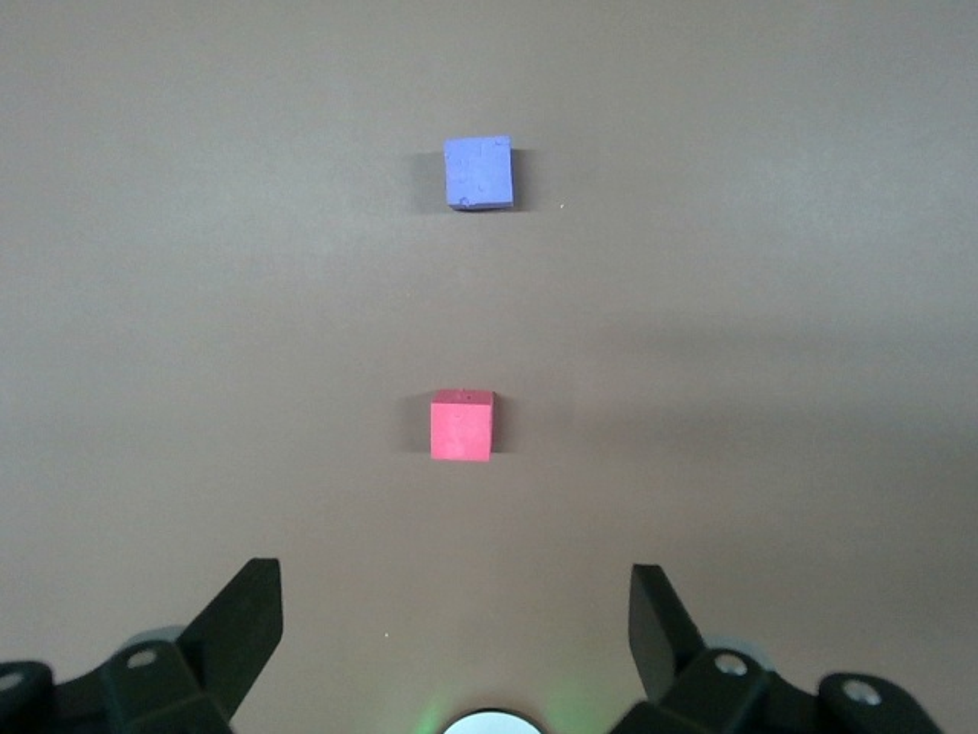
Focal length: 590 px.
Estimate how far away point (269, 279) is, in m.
0.626
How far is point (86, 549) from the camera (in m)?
0.690
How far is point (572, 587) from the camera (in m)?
0.683
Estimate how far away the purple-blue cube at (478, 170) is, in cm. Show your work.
Actual span ≈ 6.3 cm
Edges: (477, 139), (480, 209)
Span in the image = √((480 − 477)² + (209 − 139)²) = 70 px
Depth = focal length × actual span / span in the image = 590 × 6.3 / 70 = 53.1 cm
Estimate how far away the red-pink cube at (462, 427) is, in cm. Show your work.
Actual span ≈ 7.1 cm
Edges: (462, 390), (462, 459)
Span in the image = 459 − 390 = 69 px
Depth = focal length × actual span / span in the image = 590 × 7.1 / 69 = 60.7 cm
